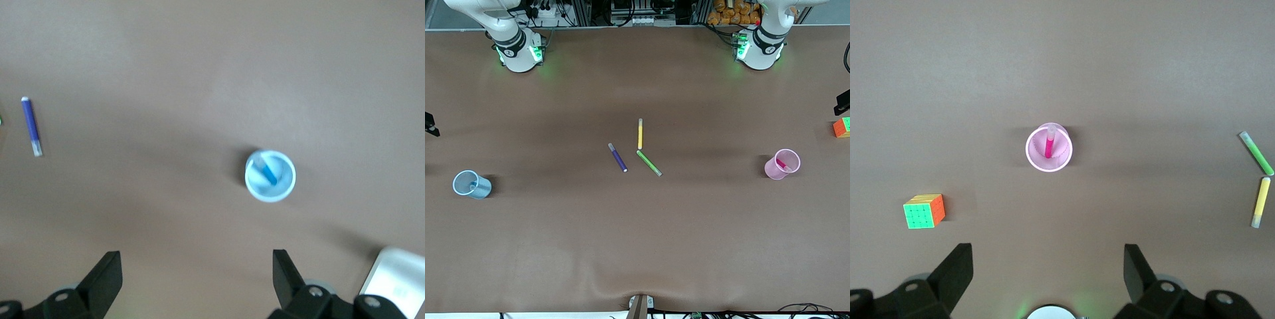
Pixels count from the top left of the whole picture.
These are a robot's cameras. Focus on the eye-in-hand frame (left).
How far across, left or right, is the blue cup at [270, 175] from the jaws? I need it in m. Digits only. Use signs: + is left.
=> -0.133
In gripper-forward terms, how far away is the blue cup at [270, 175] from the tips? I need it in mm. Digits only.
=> 384
